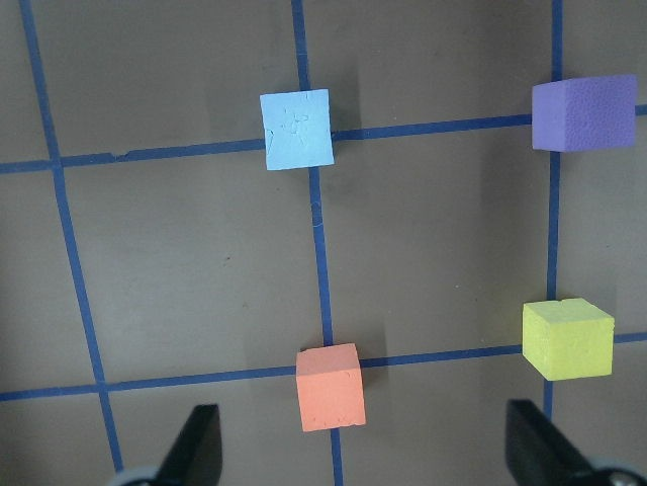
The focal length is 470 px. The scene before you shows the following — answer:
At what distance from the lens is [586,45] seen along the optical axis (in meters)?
0.437

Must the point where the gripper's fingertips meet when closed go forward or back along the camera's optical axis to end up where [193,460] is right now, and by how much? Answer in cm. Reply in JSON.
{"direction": "back", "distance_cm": 4.4}

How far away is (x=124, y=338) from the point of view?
491 millimetres

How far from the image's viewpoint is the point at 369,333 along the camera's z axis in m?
0.497

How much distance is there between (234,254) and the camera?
1.555ft

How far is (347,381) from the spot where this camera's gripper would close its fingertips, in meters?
0.293

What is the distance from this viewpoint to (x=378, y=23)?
42.9 cm

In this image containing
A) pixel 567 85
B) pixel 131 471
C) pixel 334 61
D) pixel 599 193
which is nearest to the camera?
pixel 567 85

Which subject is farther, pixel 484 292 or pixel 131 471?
pixel 131 471

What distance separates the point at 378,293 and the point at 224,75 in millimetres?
260

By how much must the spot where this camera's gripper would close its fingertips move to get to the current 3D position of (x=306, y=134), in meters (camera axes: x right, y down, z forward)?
(-0.027, -0.148, 0.232)

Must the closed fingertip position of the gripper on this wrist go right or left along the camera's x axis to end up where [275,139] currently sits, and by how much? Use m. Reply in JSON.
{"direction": "left", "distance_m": 0.054}

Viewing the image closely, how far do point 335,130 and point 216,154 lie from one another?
116 mm

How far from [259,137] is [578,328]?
0.350 m

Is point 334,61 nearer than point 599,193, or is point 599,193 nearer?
point 334,61

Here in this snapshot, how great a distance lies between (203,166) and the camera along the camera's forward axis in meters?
0.454

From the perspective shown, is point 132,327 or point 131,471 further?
point 131,471

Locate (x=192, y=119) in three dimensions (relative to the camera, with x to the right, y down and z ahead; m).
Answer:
(-0.125, -0.116, 0.444)

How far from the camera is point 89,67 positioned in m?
0.430

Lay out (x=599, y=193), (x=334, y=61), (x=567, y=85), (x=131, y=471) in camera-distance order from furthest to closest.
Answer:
(x=131, y=471)
(x=599, y=193)
(x=334, y=61)
(x=567, y=85)

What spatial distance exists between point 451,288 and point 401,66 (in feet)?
0.738

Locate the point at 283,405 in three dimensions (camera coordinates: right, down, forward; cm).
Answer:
(-4.6, 17.7, 51.3)

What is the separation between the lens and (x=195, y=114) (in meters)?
0.443

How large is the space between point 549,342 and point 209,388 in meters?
0.347

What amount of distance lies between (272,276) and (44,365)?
26.0 centimetres

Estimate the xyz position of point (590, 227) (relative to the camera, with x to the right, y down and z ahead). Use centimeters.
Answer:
(27.0, -1.6, 47.7)

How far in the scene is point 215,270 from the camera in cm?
47.7
